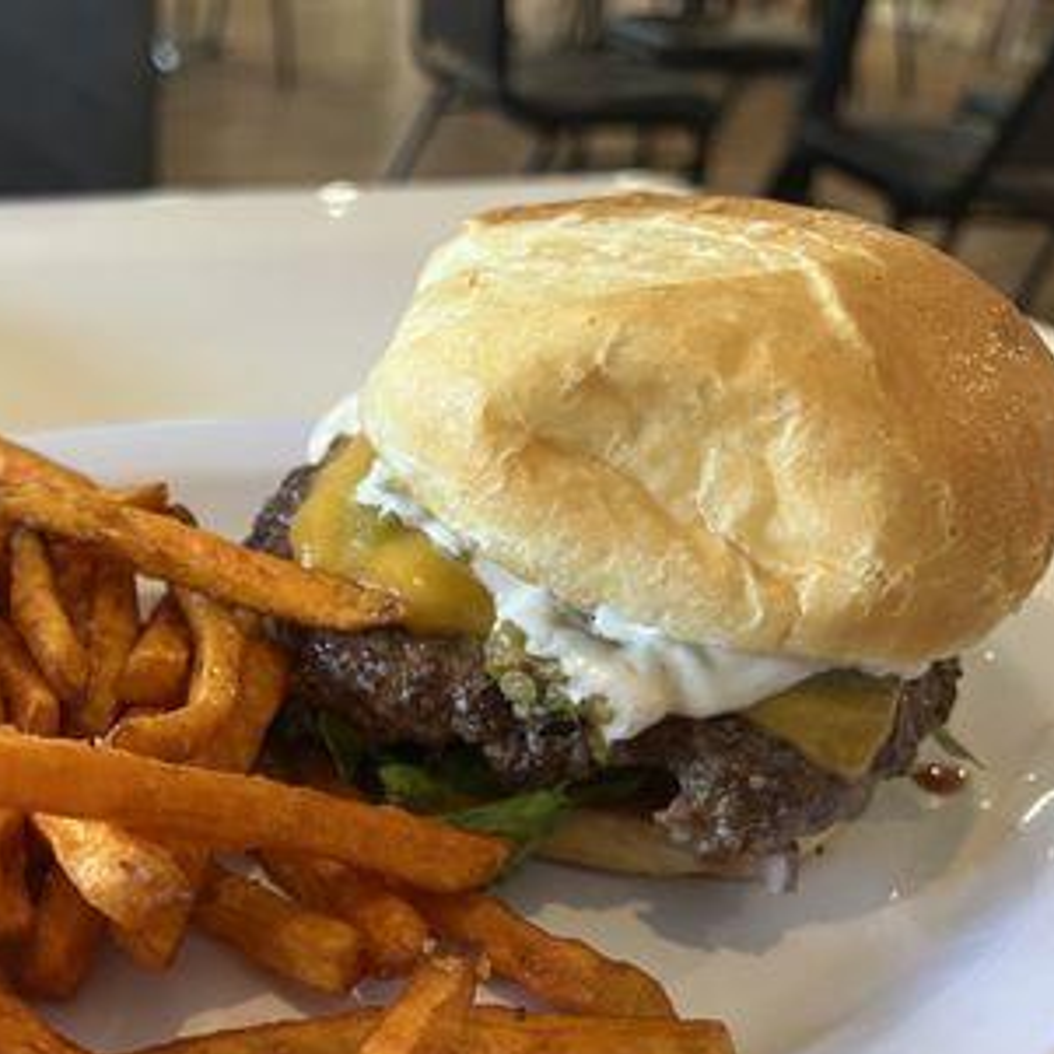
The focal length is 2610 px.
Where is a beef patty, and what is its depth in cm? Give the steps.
Location: (537, 754)
Edge pixels: (285, 642), (866, 796)
Apparent size = √((866 - 285)² + (796 - 642)²) = 601 px
True size ≈ 9.4 cm
Distance from the camera = focal length · true size / apparent size = 2610 · 9.4 / 601 = 40.8 cm
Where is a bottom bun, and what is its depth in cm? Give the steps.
Location: (653, 849)
Edge pixels: (548, 838), (796, 870)
Apparent size = √((796 - 548)² + (870 - 838)²) = 250 px
True size ≈ 4.0 cm
Distance from the camera = focal length · true size / apparent size = 2610 · 4.0 / 250 = 41.8 cm
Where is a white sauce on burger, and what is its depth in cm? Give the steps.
Location: (583, 635)
Edge pixels: (309, 453), (744, 709)
Apparent size = √((744 - 309)² + (709 - 453)²) = 505 px
True size ≈ 7.6 cm
Distance from the camera = focal length · true size / apparent size = 2610 · 7.6 / 505 = 39.3 cm
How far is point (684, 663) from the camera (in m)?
0.39
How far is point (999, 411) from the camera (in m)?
0.40
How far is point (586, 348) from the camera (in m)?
0.39
